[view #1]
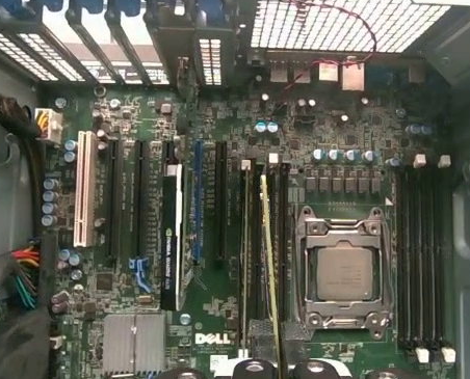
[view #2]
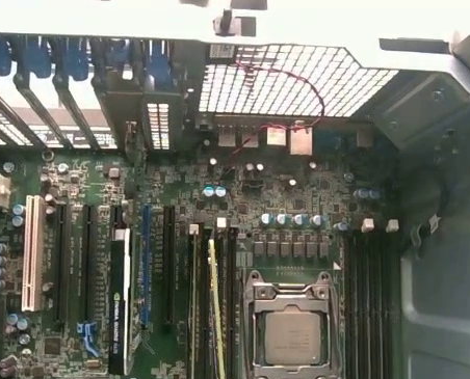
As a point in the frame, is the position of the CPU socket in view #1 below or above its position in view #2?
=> above
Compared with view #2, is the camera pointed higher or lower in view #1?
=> lower
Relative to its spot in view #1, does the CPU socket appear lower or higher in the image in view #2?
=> lower
